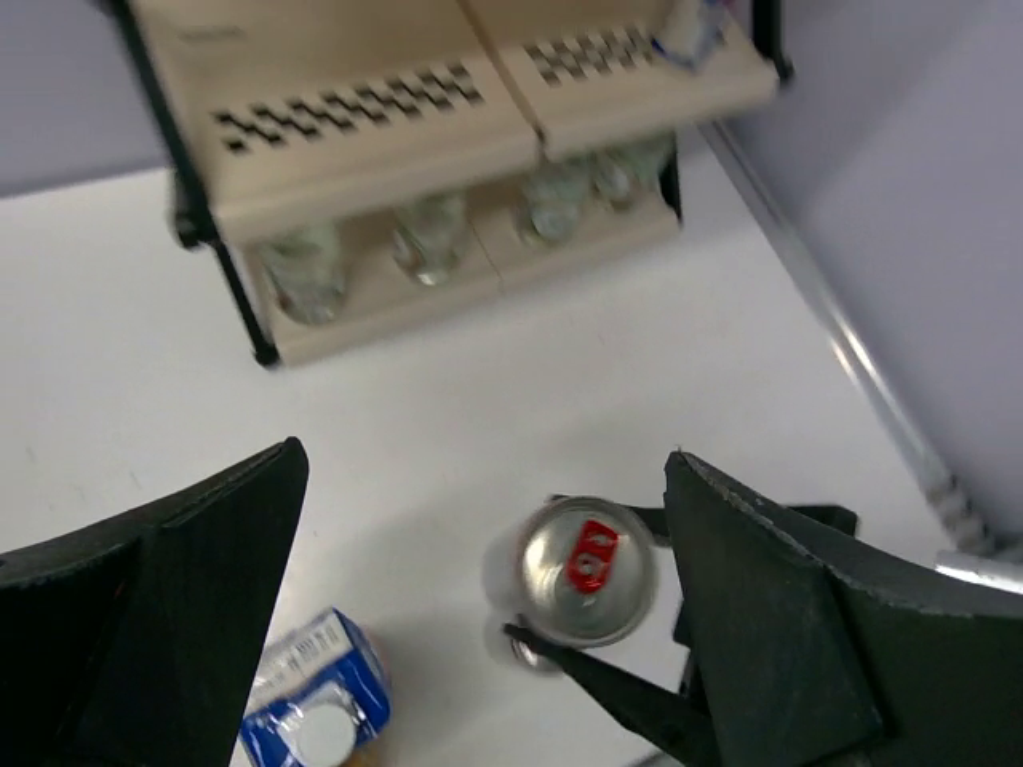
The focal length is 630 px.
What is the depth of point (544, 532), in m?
0.218
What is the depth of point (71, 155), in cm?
60.0
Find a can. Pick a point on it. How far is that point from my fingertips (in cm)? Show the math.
Where the fingertips would meet: pixel (484, 462), depth: about 14.9 cm
Can: pixel (584, 568), depth: about 21.6 cm
Forward = object depth - fingertip depth = 21.6 - 14.9 = 6.7 cm
Right of the fingertips: about 3.2 cm
Down from the fingertips: about 4.5 cm
Total distance = sqrt(forward^2 + right^2 + down^2) = sqrt(6.7^2 + 3.2^2 + 4.5^2) = 8.7 cm
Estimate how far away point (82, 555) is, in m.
0.080
